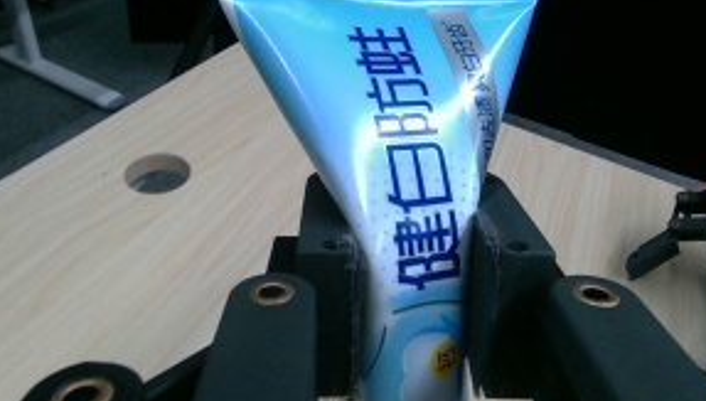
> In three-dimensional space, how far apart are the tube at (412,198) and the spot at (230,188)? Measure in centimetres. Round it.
roughly 34 centimetres
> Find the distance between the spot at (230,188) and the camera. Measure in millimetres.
Depth: 411 millimetres.
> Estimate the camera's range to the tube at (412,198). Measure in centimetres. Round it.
Depth: 8 centimetres.
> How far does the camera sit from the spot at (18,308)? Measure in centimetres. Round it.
It's about 31 centimetres away.
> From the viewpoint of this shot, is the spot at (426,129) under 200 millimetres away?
Yep.
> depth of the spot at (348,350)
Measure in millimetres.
Approximately 80 millimetres.
